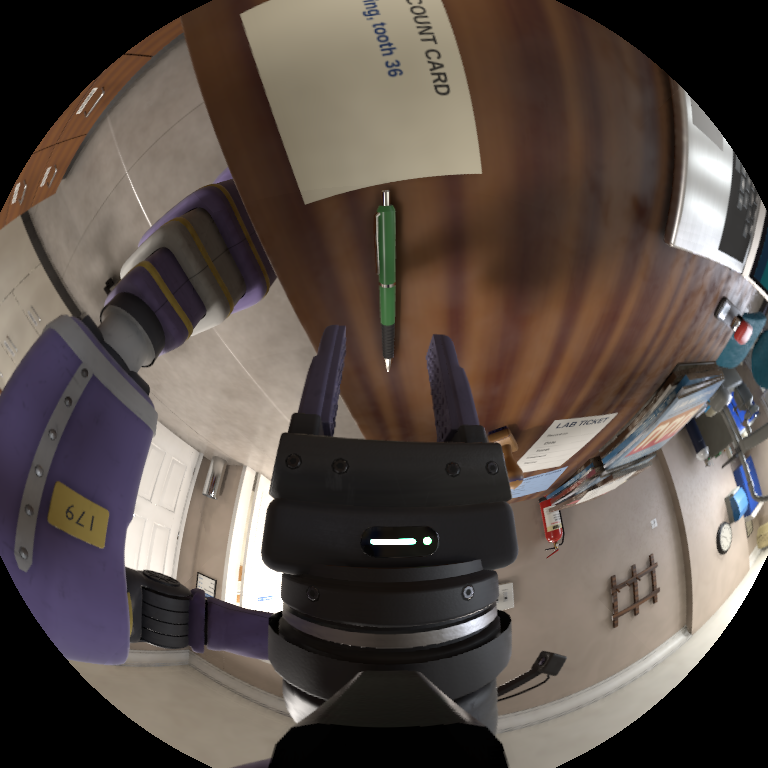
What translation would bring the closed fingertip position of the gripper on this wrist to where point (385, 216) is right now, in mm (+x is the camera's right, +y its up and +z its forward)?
(-1, 67, -15)

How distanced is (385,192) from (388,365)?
131mm

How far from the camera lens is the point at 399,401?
10.09 inches

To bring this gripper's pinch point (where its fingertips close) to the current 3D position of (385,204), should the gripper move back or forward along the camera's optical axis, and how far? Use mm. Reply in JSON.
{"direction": "back", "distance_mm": 18}

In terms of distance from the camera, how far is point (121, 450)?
153 millimetres

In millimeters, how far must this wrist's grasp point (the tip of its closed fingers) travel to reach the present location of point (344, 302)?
60

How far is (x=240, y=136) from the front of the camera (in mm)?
74

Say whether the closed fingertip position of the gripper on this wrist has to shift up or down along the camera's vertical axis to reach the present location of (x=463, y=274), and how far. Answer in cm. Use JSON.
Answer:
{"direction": "up", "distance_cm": 5.0}

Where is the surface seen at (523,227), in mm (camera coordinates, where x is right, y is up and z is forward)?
(86, 97, 119)

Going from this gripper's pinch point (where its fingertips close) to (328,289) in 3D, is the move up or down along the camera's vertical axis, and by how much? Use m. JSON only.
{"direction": "up", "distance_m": 0.042}

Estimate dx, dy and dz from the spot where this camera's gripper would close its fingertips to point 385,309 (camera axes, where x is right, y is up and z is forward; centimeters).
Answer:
(-0.1, 2.7, 3.3)

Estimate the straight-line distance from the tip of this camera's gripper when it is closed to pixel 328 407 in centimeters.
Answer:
5.4

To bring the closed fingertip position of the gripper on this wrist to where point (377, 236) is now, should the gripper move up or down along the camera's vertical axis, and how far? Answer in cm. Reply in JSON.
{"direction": "up", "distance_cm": 5.9}

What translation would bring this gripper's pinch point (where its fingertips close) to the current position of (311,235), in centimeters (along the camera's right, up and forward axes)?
(-4.5, 6.7, 0.1)

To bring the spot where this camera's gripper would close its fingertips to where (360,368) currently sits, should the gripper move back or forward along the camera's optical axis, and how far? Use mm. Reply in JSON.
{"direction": "forward", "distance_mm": 91}

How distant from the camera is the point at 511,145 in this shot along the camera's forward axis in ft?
0.264

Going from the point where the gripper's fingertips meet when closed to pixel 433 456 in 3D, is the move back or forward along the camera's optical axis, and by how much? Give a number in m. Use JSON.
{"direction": "back", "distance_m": 0.059}

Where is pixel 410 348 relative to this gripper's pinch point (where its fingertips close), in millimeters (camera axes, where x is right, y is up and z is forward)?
(19, 7, 72)
